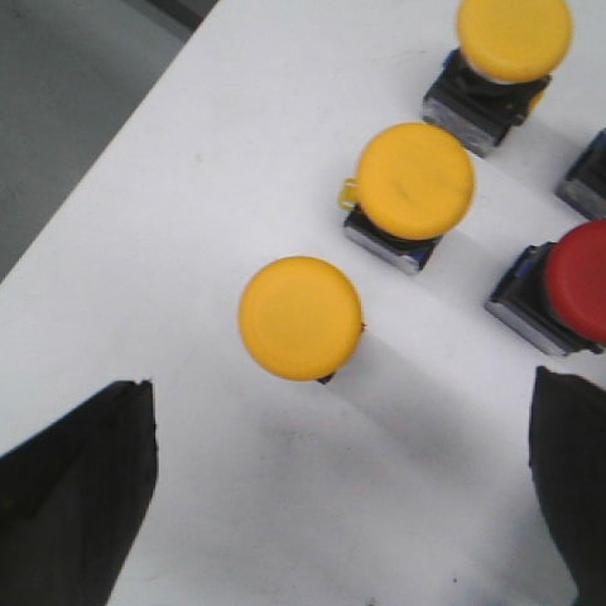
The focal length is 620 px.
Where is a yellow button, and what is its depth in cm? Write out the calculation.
Pixel: (299, 306)
Endpoints: (257, 274), (344, 361)
Apparent span = sqrt((344 - 257)**2 + (361 - 274)**2) = 123 px
Actual span ~ 3.8 cm
Distance from the camera = focal length * actual span / apparent span = 620 * 3.8 / 123 = 19.2 cm
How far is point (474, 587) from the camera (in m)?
0.243
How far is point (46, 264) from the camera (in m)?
0.265
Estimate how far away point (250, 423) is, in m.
0.254
